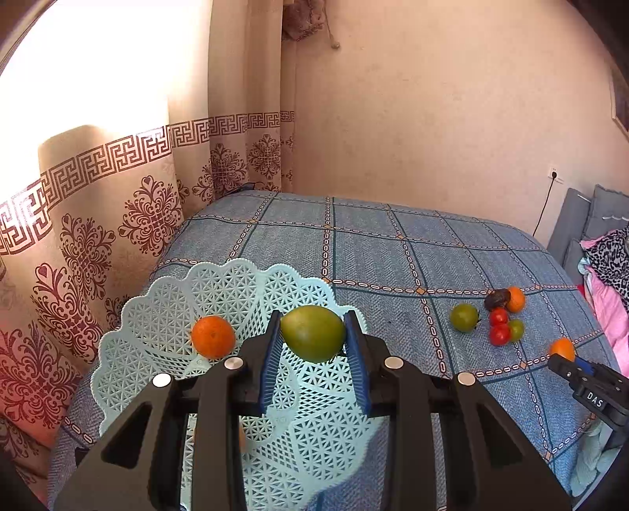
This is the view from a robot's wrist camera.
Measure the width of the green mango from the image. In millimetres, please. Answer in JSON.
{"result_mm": 26}
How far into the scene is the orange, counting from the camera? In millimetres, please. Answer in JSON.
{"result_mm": 181}
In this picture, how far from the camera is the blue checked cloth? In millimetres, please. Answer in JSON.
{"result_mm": 355}
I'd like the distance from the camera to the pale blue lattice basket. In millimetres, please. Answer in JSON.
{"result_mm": 193}
